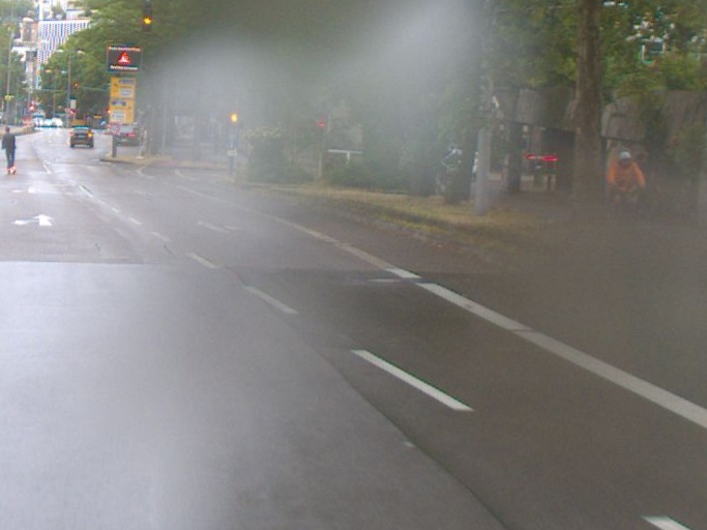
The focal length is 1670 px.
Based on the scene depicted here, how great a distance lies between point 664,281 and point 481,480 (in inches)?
467

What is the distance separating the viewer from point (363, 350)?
43.2ft

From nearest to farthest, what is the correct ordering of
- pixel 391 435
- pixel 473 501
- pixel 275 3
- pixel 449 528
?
pixel 449 528 < pixel 473 501 < pixel 391 435 < pixel 275 3

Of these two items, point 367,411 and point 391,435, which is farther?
point 367,411

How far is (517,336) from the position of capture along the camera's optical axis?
14.4 metres

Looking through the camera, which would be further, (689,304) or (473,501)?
(689,304)

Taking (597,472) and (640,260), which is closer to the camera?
(597,472)

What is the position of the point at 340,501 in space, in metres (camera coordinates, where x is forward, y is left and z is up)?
(7.41, 0.06, -0.98)

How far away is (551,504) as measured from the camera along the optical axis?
7.69m

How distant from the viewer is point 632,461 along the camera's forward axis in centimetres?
885

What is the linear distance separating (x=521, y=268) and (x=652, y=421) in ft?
43.9

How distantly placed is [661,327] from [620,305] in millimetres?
2217

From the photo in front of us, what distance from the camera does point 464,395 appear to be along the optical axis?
1112 centimetres

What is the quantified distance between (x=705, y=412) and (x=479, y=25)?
2234 centimetres

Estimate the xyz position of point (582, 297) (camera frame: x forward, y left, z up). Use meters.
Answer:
(19.11, -2.52, -0.33)

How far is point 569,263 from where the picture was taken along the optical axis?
22.6m

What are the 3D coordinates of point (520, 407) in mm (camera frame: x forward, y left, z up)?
(10587, -1013, -825)

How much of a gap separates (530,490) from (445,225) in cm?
2569

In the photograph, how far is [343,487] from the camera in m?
7.79

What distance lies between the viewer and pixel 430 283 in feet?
66.6

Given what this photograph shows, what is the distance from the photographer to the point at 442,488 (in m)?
7.87

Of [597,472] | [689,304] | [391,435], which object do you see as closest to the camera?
[597,472]

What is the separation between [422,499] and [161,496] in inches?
45.1
